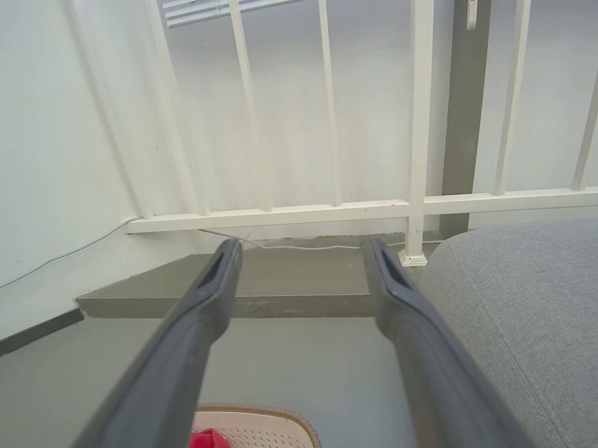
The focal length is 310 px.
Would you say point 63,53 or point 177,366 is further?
point 63,53

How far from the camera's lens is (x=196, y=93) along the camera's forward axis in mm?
962

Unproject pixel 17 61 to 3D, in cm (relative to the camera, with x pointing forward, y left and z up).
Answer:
(66.9, 66.5, 38.5)

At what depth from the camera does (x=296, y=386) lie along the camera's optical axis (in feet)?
2.074

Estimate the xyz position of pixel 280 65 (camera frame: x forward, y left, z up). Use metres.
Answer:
(0.909, 0.054, 0.478)

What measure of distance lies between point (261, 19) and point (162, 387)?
1015mm

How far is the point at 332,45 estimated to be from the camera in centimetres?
86.7

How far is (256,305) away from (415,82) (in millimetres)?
674

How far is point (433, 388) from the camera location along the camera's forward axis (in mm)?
62

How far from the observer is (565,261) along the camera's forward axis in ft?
1.173

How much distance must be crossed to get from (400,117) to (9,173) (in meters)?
1.077

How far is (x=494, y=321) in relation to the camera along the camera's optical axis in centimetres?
33.0

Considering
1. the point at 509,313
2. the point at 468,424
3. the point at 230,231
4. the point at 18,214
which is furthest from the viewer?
the point at 230,231

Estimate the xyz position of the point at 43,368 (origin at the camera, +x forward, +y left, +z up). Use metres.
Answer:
(0.754, 0.666, -0.377)

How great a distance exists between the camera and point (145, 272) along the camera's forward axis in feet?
3.289

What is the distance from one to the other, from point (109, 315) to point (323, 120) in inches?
35.30

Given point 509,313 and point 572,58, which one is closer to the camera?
point 509,313

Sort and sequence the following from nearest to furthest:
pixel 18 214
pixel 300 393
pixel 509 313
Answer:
pixel 509 313 < pixel 300 393 < pixel 18 214

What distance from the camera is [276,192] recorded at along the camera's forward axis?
1.078m

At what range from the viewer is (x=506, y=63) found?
80.5 cm

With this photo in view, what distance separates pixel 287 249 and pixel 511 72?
0.760 meters

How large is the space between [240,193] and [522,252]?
87.5cm

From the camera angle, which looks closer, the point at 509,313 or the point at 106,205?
the point at 509,313
